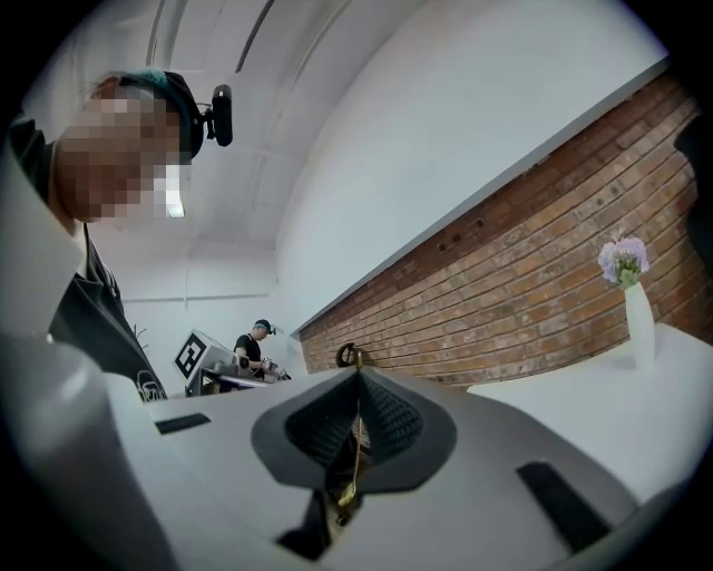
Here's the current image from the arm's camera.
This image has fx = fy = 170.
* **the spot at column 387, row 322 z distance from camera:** 101.5 cm.
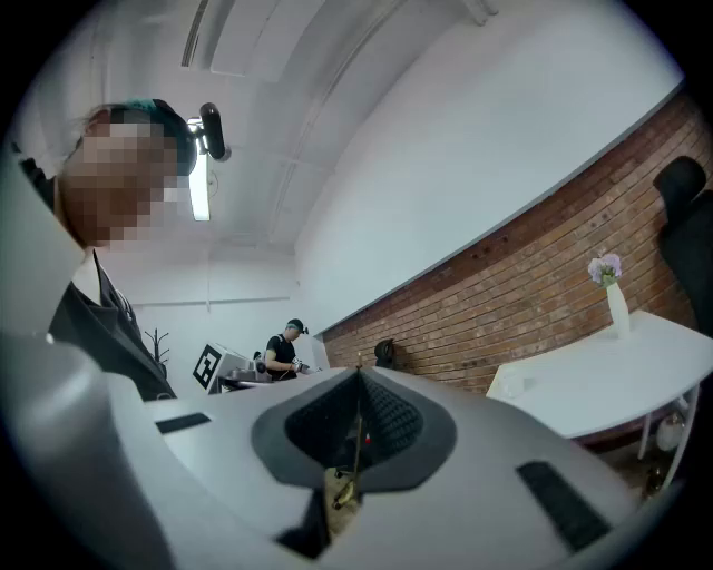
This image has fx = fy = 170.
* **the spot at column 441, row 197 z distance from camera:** 87.3 cm.
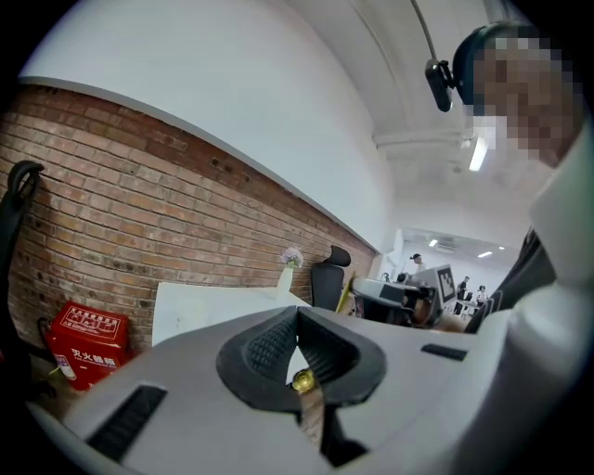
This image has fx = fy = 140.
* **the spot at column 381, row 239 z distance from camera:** 255.1 cm.
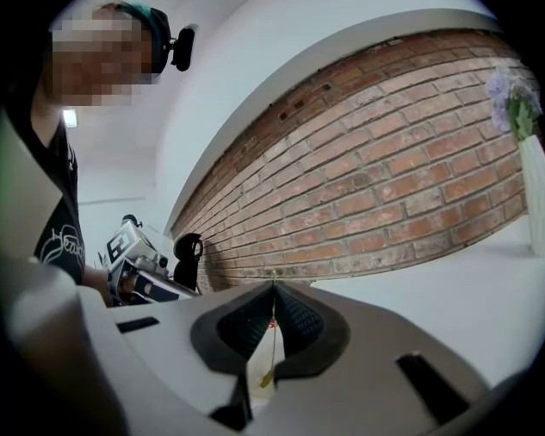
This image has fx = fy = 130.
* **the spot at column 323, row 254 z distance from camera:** 40.8 cm.
